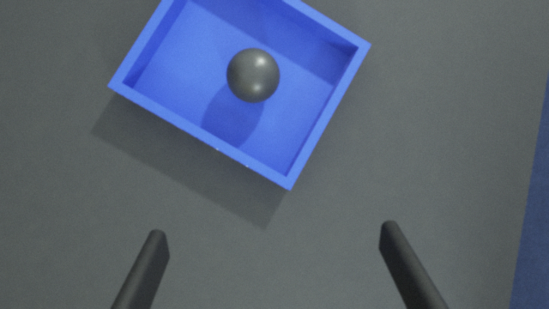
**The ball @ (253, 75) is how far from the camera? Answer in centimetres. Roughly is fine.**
It's 24 cm away.

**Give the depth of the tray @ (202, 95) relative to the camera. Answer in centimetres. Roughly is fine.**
About 28 cm.

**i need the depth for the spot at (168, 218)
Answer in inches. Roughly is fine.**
Around 11 in.

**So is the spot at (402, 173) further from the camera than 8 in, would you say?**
Yes

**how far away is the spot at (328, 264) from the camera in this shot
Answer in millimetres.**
It's roughly 281 mm from the lens.

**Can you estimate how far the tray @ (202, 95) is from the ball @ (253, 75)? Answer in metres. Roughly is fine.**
I get 0.06 m.

